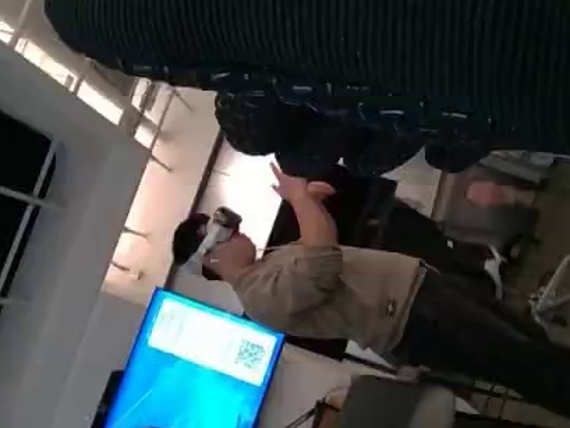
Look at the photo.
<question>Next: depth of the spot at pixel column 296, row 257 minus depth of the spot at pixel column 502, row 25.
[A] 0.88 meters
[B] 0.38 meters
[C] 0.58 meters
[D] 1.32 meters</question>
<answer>D</answer>
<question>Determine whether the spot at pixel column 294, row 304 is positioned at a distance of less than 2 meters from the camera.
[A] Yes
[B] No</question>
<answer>A</answer>
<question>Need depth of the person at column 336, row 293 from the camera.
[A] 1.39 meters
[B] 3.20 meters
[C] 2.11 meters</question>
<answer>A</answer>
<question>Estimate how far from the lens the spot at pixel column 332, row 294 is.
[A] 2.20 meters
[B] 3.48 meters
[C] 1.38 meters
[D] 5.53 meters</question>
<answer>C</answer>
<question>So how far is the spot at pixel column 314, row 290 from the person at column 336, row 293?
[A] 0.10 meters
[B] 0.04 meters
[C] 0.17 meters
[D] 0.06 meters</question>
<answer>D</answer>
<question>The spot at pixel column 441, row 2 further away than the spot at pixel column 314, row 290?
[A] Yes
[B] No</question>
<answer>B</answer>
